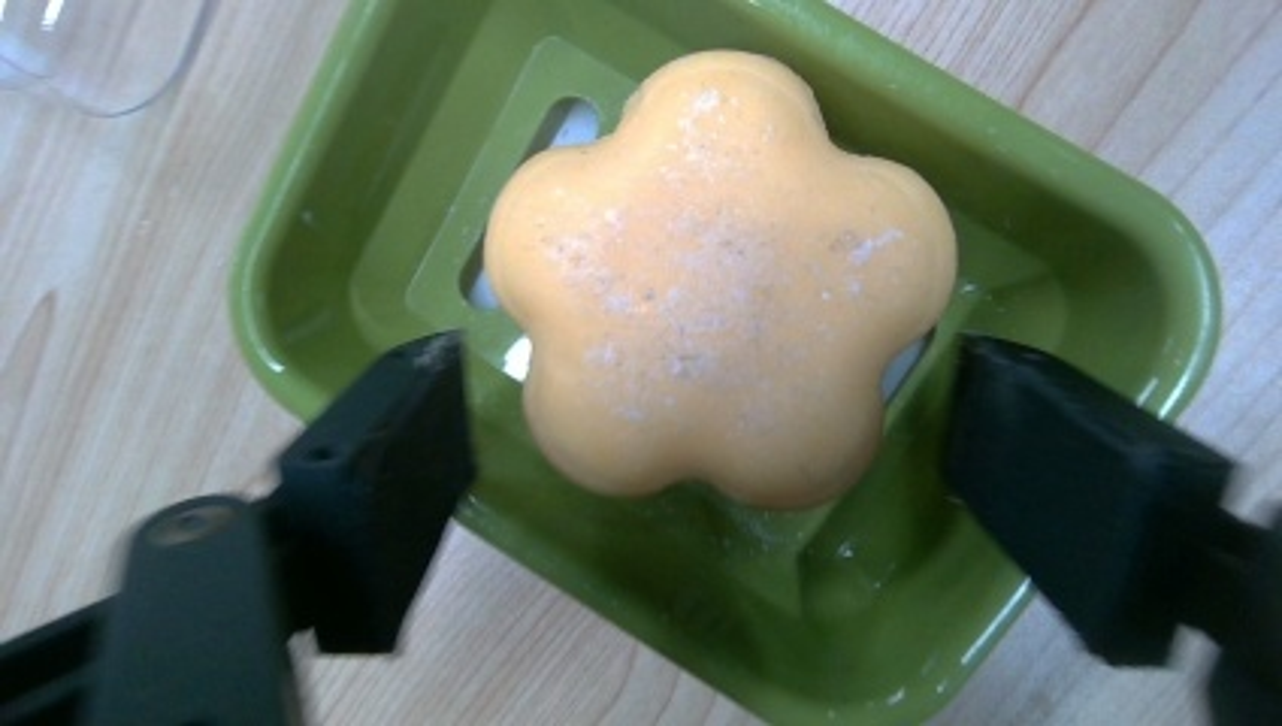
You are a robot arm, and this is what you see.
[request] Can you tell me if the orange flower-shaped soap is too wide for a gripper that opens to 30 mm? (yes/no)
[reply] Yes
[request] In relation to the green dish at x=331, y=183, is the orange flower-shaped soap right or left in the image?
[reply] right
